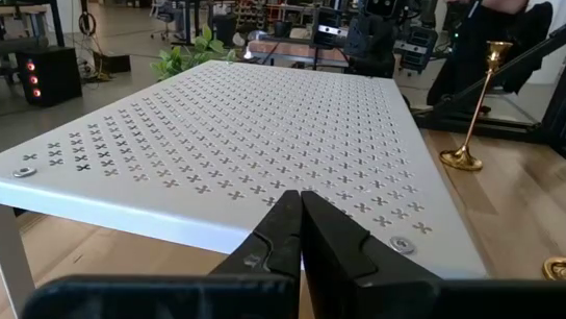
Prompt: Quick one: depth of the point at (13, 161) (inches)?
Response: The point at (13, 161) sits about 6.2 inches away.

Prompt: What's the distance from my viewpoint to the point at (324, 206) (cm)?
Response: It's roughly 9.2 centimeters from the lens.

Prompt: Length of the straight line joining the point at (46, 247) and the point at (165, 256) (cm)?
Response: Just about 12.1 centimeters.

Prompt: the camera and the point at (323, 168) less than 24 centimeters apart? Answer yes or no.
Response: Yes

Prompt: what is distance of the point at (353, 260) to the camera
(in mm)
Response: Maybe 65 millimeters.

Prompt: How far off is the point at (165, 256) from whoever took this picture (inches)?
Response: 12.8 inches or so.

